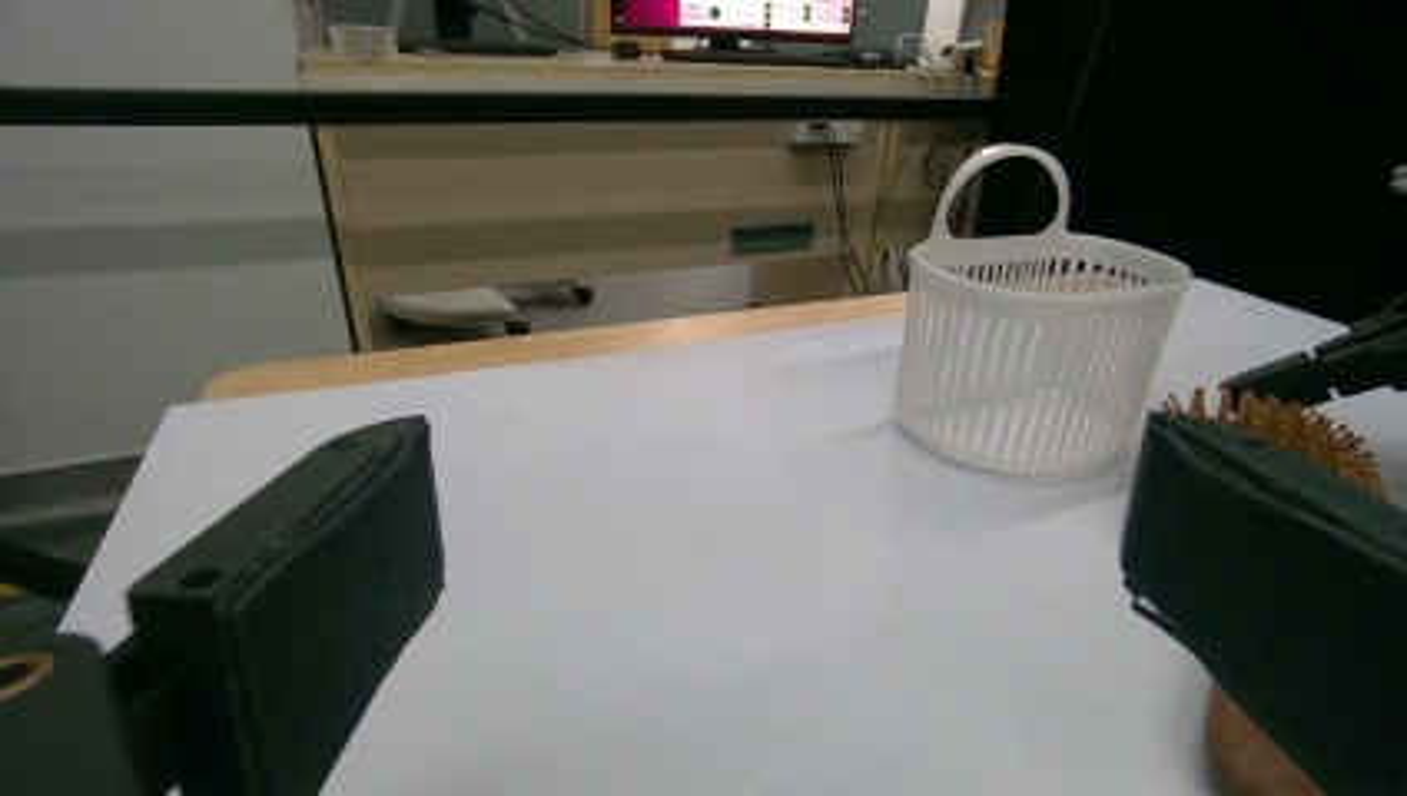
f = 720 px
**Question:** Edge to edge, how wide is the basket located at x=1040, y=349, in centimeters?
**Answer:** That'd be about 11.9 centimeters.

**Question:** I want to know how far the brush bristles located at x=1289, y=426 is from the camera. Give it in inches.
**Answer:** Around 13.4 inches.

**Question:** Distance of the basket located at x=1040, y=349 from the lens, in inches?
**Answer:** Depth: 12.3 inches.

